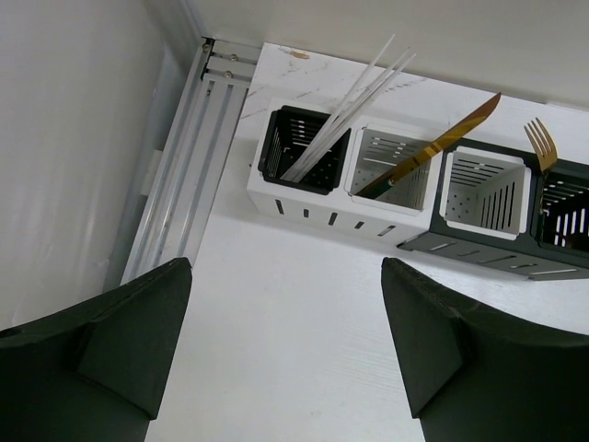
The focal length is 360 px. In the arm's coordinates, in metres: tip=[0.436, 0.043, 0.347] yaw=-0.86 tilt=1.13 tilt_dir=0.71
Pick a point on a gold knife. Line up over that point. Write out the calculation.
Gold knife: pixel (383, 183)
Spot straight below the gripper: (295, 298)
Gap right in the image: about 0.101 m
Gap up in the image: about 0.122 m
Image right, in the arm's axes = (cos(yaw), sin(yaw)) = (cos(-0.86), sin(-0.86)) = (0.652, -0.758)
Image up, in the arm's axes = (-sin(yaw), cos(yaw)) = (0.758, 0.652)
Move = gap right * image right + gap up * image up = 0.101 * (0.652, -0.758) + 0.122 * (0.758, 0.652) = (0.158, 0.003) m
New position = tip + move = (0.436, 0.043) + (0.158, 0.003) = (0.594, 0.046) m
Distance to move = sqrt(0.158^2 + 0.003^2) = 0.158 m
Lined up before the move (within 0.02 m)? 0.158 >= 0.02, so no
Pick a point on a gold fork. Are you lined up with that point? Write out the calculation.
Gold fork: pixel (543, 143)
Spot straight below the gripper: (295, 298)
Gap right in the image: about 0.243 m
Gap up in the image: about 0.139 m
Image right, in the arm's axes = (cos(yaw), sin(yaw)) = (cos(-0.86), sin(-0.86)) = (0.652, -0.758)
Image up, in the arm's axes = (-sin(yaw), cos(yaw)) = (0.758, 0.652)
Move = gap right * image right + gap up * image up = 0.243 * (0.652, -0.758) + 0.139 * (0.758, 0.652) = (0.264, -0.094) m
New position = tip + move = (0.436, 0.043) + (0.264, -0.094) = (0.700, -0.051) m
Distance to move = sqrt(0.264^2 + (-0.094)^2) = 0.280 m
Lined up (within 0.02 m)? 0.280 >= 0.02, so no
